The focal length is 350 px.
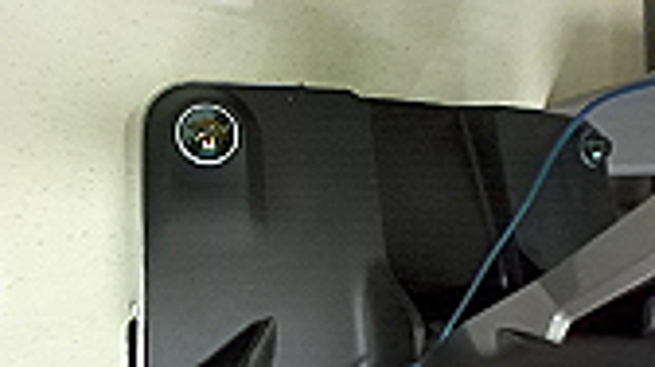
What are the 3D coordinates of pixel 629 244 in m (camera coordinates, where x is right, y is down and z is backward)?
(0.183, 0.037, -0.214)

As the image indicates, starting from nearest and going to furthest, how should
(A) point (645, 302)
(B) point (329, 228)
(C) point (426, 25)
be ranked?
1. (A) point (645, 302)
2. (B) point (329, 228)
3. (C) point (426, 25)

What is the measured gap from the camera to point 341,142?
360 millimetres

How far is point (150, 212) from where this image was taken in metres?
0.291

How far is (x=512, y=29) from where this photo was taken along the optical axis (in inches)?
35.74

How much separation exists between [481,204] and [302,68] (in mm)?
402

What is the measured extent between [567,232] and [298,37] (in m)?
0.545

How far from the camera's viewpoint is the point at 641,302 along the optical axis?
0.787 ft

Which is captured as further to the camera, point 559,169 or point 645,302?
point 559,169

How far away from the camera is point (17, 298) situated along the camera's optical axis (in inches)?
18.77

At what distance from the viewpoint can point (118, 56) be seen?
542 mm

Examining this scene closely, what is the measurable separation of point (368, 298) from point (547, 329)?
15.2 centimetres

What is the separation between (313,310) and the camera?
12.74 inches

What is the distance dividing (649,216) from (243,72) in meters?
0.571

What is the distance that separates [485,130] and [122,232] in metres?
0.540

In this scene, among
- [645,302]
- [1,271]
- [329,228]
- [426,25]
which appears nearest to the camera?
[645,302]

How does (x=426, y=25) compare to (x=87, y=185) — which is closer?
(x=87, y=185)

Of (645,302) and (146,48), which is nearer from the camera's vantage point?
(645,302)

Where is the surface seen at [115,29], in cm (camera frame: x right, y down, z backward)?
(-32.5, -23.6, -54.2)

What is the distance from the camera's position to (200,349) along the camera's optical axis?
11.60 inches

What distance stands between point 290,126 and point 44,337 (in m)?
0.463

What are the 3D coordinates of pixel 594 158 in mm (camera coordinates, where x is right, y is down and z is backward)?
(392, -37, -518)

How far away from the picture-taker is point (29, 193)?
0.492 meters
